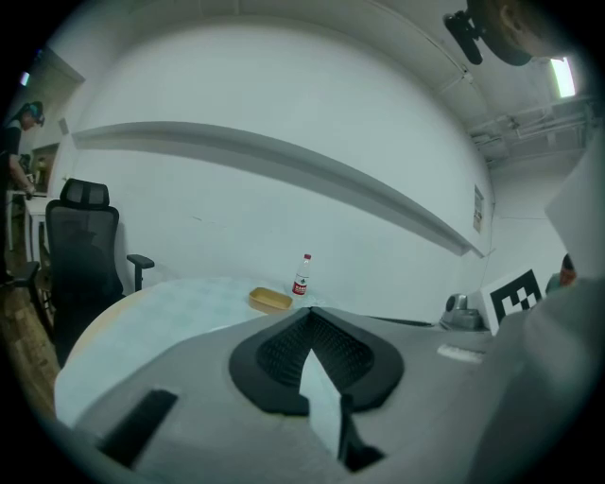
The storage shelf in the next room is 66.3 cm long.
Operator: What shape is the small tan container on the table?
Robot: Rectangular
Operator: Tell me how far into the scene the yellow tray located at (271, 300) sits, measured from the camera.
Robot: ~59.5 centimeters
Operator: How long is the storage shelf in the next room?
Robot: 66.3 cm
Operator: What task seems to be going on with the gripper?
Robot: Reaching over a table with items on it
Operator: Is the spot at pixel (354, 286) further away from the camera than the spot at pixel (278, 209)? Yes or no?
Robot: Yes
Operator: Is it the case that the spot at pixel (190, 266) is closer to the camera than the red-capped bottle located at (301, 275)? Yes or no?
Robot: No
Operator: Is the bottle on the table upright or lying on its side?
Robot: Upright
